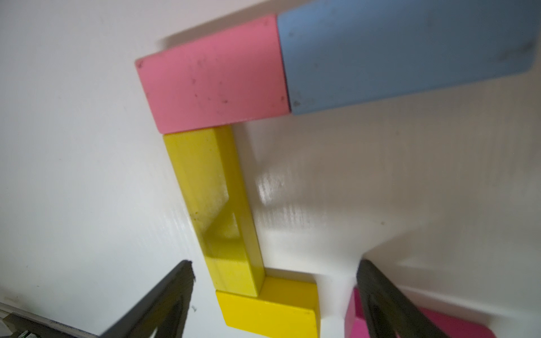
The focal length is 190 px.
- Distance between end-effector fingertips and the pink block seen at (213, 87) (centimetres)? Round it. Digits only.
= 9
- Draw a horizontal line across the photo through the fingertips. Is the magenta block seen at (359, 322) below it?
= Yes.
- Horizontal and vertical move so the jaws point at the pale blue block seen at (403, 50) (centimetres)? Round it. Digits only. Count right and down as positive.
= [4, -9]
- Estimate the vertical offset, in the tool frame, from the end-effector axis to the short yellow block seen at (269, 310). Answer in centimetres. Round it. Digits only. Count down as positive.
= 3
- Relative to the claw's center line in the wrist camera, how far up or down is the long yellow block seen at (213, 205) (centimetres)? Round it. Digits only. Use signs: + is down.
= -3
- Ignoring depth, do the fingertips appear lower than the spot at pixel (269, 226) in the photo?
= Yes.
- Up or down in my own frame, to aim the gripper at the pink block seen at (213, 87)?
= up
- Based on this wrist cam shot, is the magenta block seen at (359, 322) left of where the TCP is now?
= No.
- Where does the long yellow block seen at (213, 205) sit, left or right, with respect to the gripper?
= left
